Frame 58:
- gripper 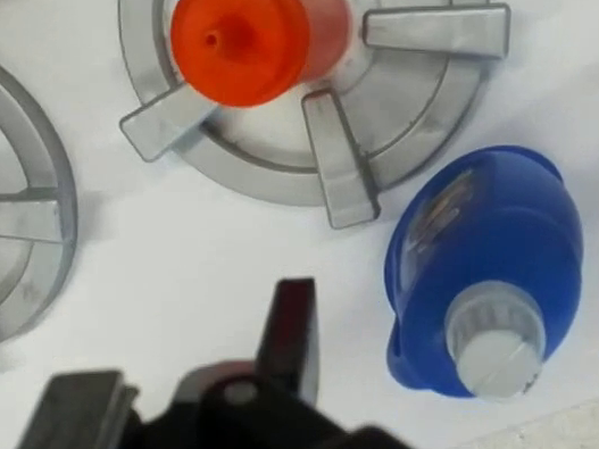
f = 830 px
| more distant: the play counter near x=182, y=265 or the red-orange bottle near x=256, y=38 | The play counter |
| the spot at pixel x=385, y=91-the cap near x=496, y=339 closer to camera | The cap near x=496, y=339 |
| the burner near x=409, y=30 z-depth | 0.28 m |
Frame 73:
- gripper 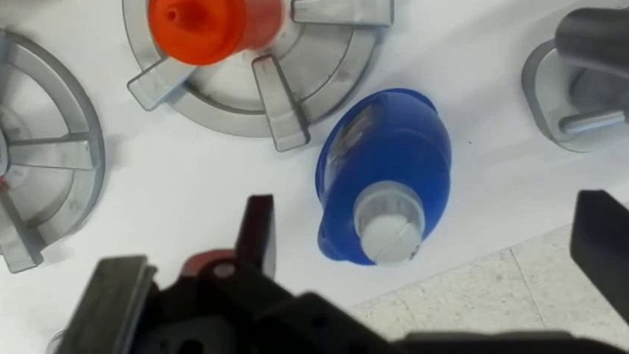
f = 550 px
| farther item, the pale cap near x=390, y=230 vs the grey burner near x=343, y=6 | The grey burner |
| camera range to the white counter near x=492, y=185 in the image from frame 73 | 0.29 m |
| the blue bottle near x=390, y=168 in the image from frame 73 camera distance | 0.20 m |
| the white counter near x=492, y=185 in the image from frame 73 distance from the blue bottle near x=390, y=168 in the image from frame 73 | 0.11 m |
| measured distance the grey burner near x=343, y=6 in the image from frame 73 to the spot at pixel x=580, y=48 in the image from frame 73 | 0.12 m |
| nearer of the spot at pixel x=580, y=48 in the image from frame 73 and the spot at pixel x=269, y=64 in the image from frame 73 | The spot at pixel x=580, y=48 in the image from frame 73 |
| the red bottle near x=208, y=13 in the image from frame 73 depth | 0.19 m |
